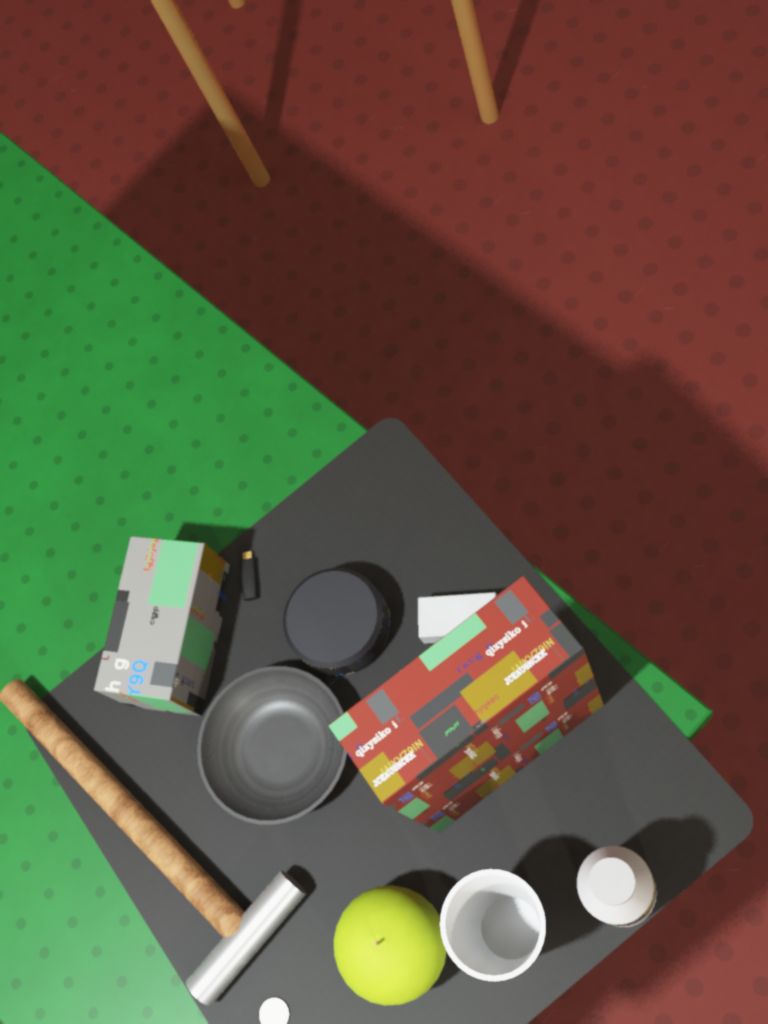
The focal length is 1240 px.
**Question:** The bottle at (616, 886) is how far from the plug at (249, 577)?
Options: 0.691 m | 0.415 m
**Answer:** 0.415 m

**Question:** between the surface at (401, 912) and the plug at (249, 577) which is further from camera
Options: the surface at (401, 912) | the plug at (249, 577)
**Answer:** the plug at (249, 577)

**Question:** What depth does the camera see the surface at (318, 719) at?
Options: 1.013 m | 0.300 m | 0.552 m | 1.859 m
**Answer:** 1.013 m

**Question:** From where this photo was taken, how far away is the bowl at (271, 745)?
Options: 1.017 m | 1.868 m
**Answer:** 1.017 m

**Question:** In terms of distance to the camera, which is greater: the can at (336, 621) or the surface at (663, 157)?
Options: the surface at (663, 157) | the can at (336, 621)
**Answer:** the surface at (663, 157)

